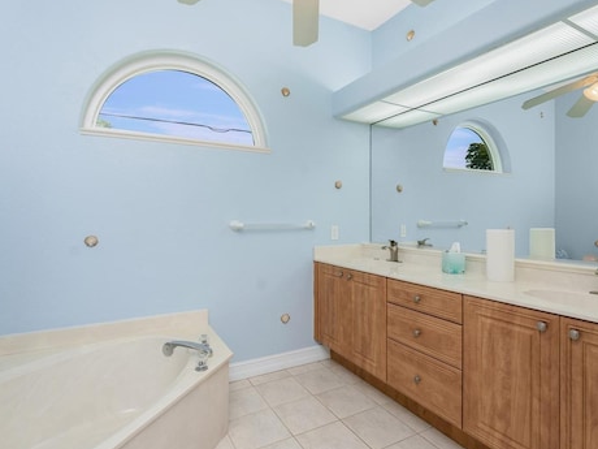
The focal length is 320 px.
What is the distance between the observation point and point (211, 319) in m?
2.38

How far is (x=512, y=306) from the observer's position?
1.37m

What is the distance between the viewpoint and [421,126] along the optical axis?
2.66 metres

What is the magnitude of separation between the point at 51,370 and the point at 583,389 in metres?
2.42

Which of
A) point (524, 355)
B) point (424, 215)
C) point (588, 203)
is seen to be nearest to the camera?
point (524, 355)

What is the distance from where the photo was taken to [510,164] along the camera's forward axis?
2.02 metres

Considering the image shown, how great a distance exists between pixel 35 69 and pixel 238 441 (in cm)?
240

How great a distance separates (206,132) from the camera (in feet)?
7.75

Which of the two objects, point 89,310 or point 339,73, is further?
point 339,73

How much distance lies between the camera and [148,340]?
78.9 inches

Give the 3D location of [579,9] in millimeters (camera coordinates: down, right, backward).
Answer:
(-922, 1201, -1312)

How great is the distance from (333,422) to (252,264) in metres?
1.19

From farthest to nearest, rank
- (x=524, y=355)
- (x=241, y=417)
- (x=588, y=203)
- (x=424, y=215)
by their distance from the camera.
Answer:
(x=424, y=215) → (x=241, y=417) → (x=588, y=203) → (x=524, y=355)

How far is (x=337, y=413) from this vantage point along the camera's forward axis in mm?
2037

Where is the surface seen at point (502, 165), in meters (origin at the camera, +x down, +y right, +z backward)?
(-0.39, 1.35, -2.07)

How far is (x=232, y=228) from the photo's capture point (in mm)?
2425

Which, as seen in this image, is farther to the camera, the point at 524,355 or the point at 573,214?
the point at 573,214

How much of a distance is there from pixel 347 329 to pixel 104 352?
1598mm

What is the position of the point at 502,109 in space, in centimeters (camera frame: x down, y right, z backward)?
(-77, 137, -208)

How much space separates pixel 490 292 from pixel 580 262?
0.56 m

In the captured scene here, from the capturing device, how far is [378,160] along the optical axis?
117 inches

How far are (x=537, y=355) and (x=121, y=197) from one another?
2.37m

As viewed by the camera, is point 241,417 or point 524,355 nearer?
point 524,355
